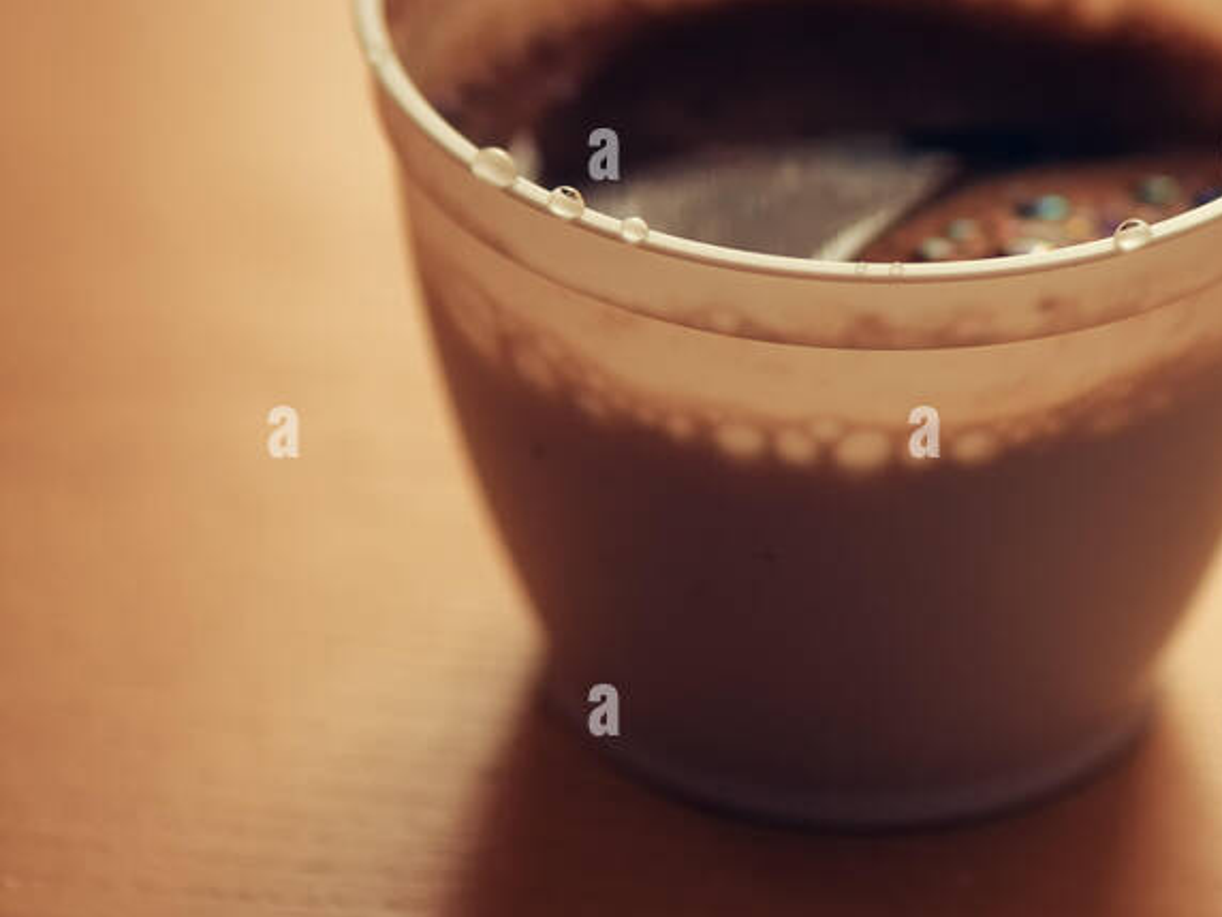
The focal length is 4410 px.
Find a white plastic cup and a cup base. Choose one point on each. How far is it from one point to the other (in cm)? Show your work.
White plastic cup: pixel (808, 375), depth: about 29.3 cm
Cup base: pixel (855, 802), depth: about 31.9 cm
Difference in the image plane: about 3.3 cm
Depth difference = 31.9 - 29.3 = 2.6 cm
Distance = sqrt(difference in the image plane^2 + depth difference^2) = sqrt(3.3^2 + 2.6^2) = 4.2 cm
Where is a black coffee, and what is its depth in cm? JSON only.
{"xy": [883, 122], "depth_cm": 34.3}
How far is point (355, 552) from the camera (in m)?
0.346
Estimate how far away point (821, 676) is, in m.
0.307
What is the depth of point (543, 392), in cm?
30.5
